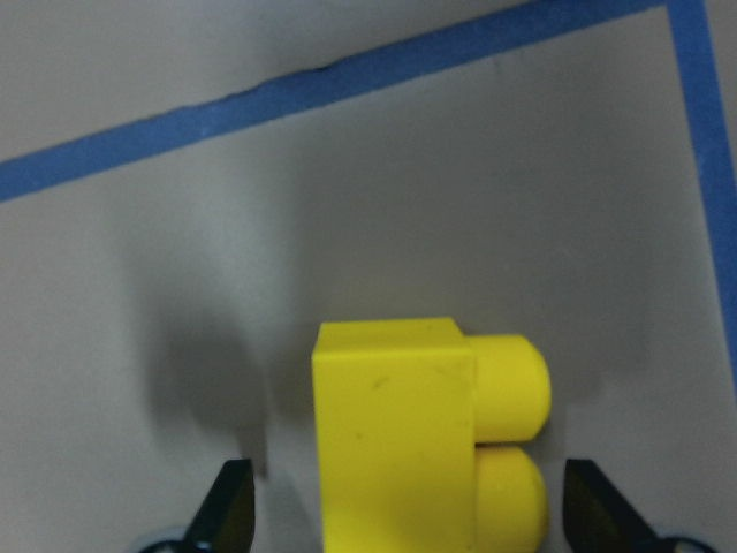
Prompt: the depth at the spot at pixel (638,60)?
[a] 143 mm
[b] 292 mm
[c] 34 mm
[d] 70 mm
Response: [a] 143 mm

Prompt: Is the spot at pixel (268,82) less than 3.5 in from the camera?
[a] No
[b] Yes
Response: [a] No

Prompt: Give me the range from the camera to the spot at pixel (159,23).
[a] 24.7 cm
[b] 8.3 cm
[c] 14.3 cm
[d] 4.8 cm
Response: [c] 14.3 cm

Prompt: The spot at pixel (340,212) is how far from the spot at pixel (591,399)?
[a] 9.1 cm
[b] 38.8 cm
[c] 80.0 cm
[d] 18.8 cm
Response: [a] 9.1 cm

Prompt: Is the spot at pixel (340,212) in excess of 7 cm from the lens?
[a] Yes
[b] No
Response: [a] Yes

